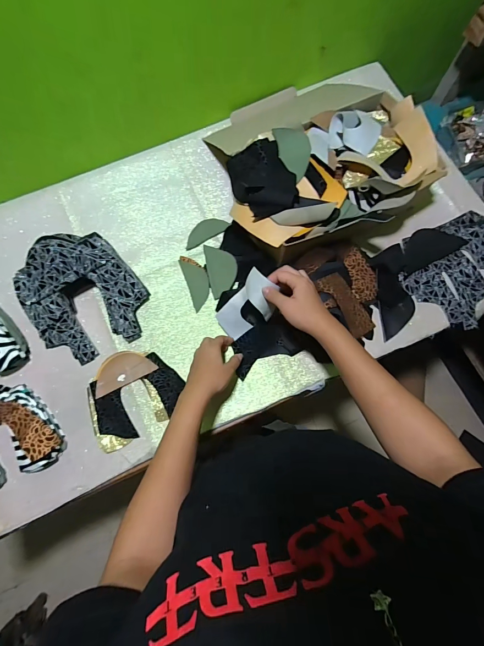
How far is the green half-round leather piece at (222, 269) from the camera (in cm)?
60.2
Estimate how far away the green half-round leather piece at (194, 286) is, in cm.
60.4
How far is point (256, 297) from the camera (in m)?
0.495
